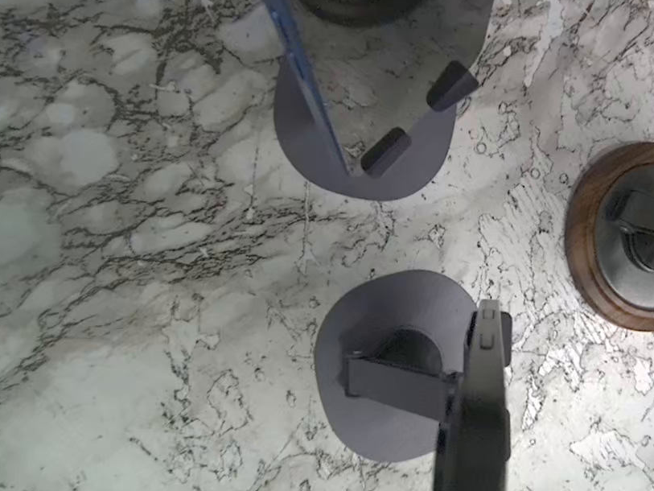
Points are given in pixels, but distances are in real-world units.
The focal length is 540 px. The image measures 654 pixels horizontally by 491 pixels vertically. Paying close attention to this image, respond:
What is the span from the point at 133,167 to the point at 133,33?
5.3cm

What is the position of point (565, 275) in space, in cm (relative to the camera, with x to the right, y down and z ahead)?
(12.2, 1.5, 25.7)

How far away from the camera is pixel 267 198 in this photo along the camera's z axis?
257mm

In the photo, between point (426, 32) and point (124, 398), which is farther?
point (124, 398)

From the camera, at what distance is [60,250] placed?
0.258 m

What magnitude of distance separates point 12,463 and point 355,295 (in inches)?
5.89

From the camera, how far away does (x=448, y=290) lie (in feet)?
0.843

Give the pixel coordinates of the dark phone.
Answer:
(481,414)

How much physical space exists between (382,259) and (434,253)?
0.025 m

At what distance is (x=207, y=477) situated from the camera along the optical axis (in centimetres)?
25.9

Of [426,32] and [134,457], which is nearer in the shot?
[426,32]

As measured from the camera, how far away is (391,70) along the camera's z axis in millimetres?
159

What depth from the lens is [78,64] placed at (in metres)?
0.257

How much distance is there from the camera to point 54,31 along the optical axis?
25.6 cm

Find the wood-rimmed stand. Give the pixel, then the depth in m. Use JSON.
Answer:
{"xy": [580, 247], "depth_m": 0.251}

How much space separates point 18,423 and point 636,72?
321mm

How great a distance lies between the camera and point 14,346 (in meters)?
0.258

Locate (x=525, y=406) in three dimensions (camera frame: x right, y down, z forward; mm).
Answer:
(100, 77, 258)
